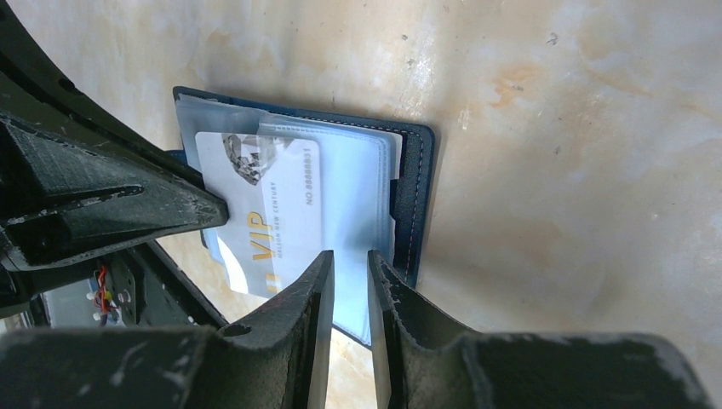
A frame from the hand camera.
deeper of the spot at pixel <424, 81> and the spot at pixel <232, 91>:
the spot at pixel <232, 91>
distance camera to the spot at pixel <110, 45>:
275 millimeters
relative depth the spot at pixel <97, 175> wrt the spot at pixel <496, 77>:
36 millimeters
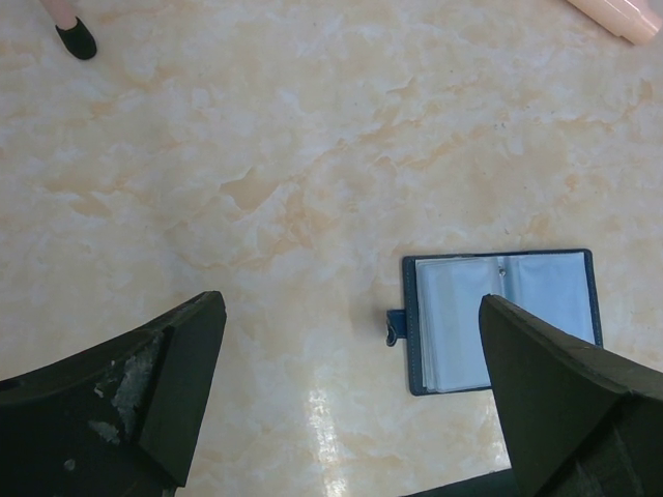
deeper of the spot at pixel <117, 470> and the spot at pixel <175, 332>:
the spot at pixel <175, 332>
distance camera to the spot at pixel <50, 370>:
86 millimeters
